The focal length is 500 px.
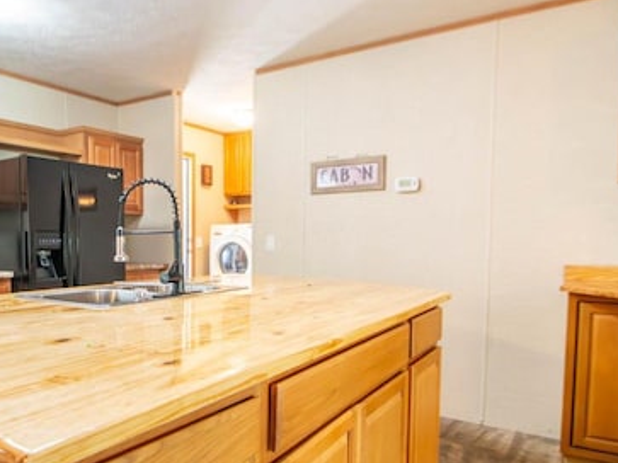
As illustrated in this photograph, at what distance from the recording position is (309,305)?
155 cm

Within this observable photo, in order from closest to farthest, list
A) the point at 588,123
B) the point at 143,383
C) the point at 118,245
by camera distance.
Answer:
the point at 143,383 < the point at 118,245 < the point at 588,123

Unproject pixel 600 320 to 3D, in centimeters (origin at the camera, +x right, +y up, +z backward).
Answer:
(130, -42, -254)

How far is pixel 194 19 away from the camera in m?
3.03

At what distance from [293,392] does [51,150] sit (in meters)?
3.73

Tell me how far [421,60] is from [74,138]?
8.99ft

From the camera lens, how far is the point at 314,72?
373cm

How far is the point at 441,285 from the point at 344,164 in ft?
3.39

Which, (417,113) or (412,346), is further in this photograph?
(417,113)

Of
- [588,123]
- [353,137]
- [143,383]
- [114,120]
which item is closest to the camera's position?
[143,383]

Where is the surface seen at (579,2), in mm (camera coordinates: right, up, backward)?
(1394, 1203, -3064)

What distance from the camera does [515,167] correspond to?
3.16 m

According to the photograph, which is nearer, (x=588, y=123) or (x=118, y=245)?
(x=118, y=245)

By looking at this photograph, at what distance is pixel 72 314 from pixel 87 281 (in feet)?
8.26

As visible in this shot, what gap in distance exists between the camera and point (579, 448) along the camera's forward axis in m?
2.57

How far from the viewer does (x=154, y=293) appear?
5.96ft

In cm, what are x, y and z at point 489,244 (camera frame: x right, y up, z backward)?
(103, -9, -320)

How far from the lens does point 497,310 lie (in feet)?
10.4

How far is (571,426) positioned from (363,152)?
1970 millimetres

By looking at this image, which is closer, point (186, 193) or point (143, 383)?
point (143, 383)

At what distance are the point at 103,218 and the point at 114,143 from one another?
90 cm

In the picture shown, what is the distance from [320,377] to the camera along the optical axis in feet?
3.47

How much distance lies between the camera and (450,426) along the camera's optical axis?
3110 mm
